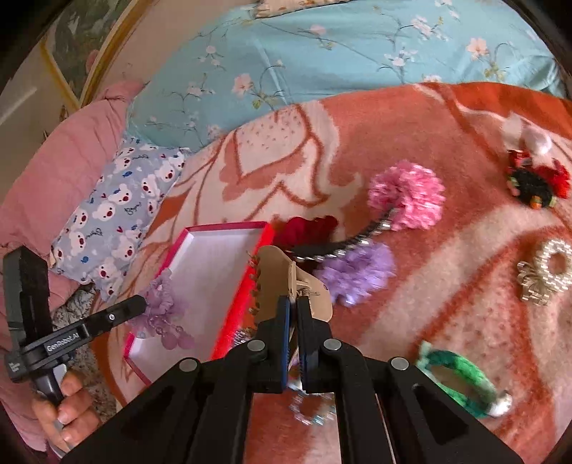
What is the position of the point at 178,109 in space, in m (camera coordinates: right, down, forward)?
(-0.337, -0.409, 0.508)

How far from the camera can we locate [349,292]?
19.5cm

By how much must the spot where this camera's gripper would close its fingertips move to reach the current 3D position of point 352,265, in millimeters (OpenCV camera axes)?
(57, -17, 69)

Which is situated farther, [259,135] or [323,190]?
[259,135]

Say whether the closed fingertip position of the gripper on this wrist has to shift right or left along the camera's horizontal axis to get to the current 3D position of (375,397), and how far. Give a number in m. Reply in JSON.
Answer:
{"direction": "right", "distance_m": 0.025}

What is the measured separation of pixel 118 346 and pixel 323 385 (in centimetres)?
50.4

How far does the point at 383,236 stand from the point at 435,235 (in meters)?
0.061

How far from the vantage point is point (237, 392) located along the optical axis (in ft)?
0.184

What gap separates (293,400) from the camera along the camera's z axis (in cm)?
15.8

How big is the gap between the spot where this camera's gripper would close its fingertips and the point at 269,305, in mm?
18

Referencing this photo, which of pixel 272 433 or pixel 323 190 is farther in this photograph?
pixel 323 190

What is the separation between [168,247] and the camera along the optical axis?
46.1 centimetres

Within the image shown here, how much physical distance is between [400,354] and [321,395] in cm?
7.2

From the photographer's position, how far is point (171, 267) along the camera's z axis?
0.379m

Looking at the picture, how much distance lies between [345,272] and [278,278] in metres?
0.079

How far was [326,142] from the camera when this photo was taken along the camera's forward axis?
1.300ft

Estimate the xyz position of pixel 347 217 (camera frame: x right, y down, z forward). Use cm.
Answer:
(7.8, -3.7, 29.1)

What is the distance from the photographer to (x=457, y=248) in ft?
0.562

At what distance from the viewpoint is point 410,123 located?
0.302 m

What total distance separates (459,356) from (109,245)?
0.714m

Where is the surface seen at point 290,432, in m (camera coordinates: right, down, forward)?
(0.000, 0.158, 0.135)

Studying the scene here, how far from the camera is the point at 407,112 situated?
1.035ft

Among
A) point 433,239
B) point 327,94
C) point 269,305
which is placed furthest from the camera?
point 327,94

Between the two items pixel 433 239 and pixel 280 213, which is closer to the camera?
pixel 433 239

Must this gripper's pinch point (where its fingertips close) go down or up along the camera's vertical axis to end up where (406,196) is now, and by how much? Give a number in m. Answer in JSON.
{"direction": "up", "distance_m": 0.087}

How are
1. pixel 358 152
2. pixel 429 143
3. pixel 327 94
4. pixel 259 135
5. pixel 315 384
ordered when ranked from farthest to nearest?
pixel 259 135
pixel 327 94
pixel 358 152
pixel 429 143
pixel 315 384

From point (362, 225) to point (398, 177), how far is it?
7.5 centimetres
